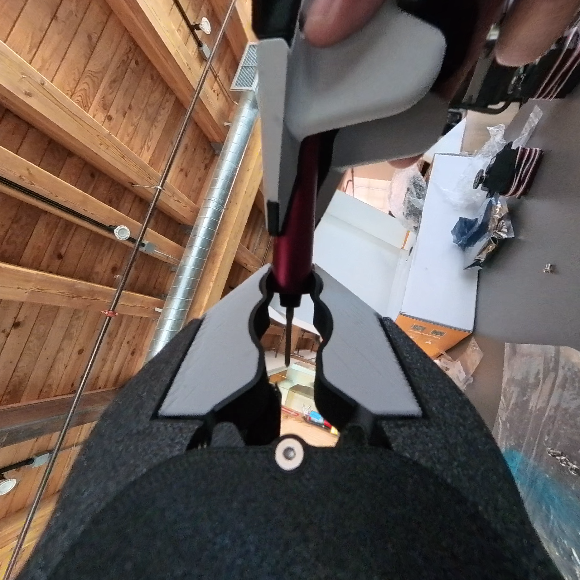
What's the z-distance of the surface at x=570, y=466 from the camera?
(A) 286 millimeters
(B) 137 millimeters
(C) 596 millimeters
(B)
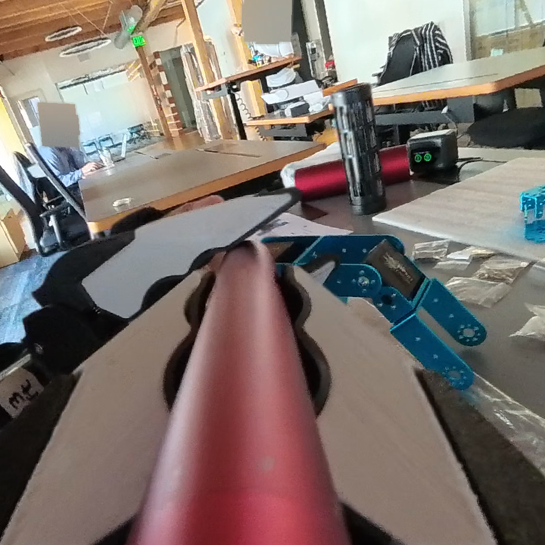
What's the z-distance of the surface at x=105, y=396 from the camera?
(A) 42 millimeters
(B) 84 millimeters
(B)
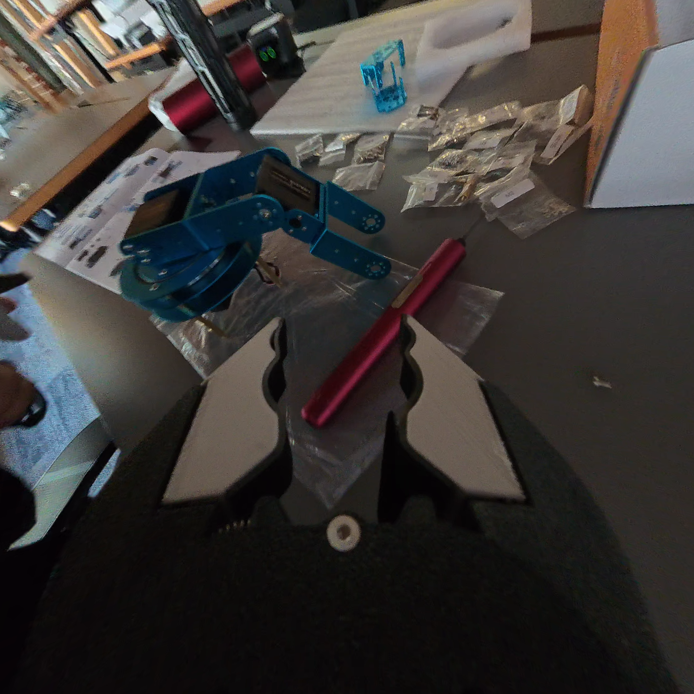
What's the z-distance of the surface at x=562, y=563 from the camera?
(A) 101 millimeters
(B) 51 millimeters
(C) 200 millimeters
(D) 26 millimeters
(B)
